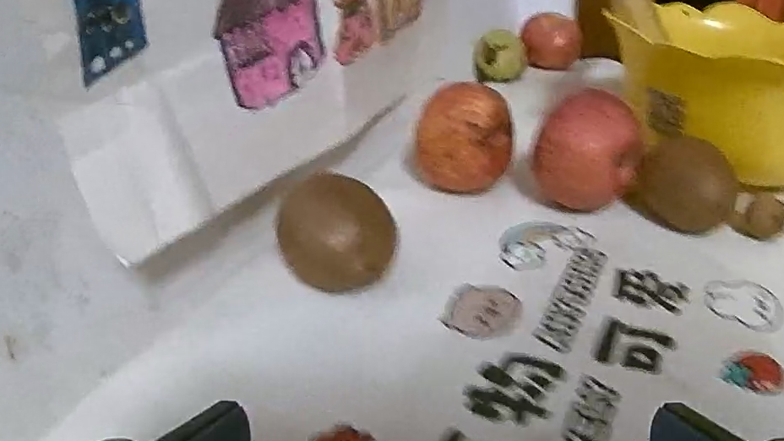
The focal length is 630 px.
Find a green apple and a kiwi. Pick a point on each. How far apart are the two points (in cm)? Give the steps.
Green apple: at (498, 57), depth ≈ 57.9 cm
Kiwi: at (334, 228), depth ≈ 28.1 cm
Gap in the image plane ≈ 20.2 cm
Depth gap = 57.9 − 28.1 = 29.8 cm
Distance = √(gap in the image plane² + depth gap²) = √(20.2² + 29.8²) = 36.0 cm
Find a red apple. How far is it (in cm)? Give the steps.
Location: (587, 152)
Edges: (568, 207), (608, 93)
Span in pixels = √((608 − 568)² + (207 − 93)²) = 121 px
True span ≈ 7.1 cm
Depth = focal length × true span / span in pixels = 630 × 7.1 / 121 = 37.0 cm
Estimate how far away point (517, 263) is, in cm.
32.4
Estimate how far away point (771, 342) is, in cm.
26.3
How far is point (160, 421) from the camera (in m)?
0.221
